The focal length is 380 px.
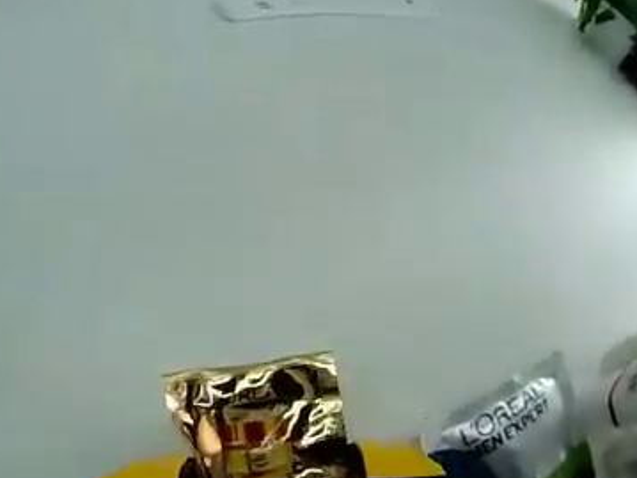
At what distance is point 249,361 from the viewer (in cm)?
15.8

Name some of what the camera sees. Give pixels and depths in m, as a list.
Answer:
- white round table (206,169): 0.207 m
- white power strip (323,7): 0.340 m
- crinkled gold foil sachet (258,429): 0.111 m

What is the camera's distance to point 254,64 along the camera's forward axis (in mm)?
265

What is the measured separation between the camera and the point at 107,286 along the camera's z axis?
0.16m

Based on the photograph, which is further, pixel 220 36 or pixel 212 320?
pixel 220 36

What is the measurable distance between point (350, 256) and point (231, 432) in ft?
0.36

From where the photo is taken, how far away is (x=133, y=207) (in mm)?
186

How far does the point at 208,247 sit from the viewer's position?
0.18 metres

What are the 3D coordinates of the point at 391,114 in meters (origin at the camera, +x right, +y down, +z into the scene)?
(0.055, -0.090, 0.261)

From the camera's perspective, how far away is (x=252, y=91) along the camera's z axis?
0.814 feet

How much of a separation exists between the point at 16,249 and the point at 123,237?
0.221 feet

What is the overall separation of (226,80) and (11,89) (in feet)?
0.63

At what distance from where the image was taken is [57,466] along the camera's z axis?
4.47 inches

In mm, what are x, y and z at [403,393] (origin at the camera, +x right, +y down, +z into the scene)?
(42, 71, 164)

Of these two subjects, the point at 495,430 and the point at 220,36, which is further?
the point at 220,36

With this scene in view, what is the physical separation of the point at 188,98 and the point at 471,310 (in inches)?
8.72

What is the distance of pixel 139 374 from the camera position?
14.5 centimetres

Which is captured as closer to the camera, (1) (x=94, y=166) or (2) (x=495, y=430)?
(2) (x=495, y=430)
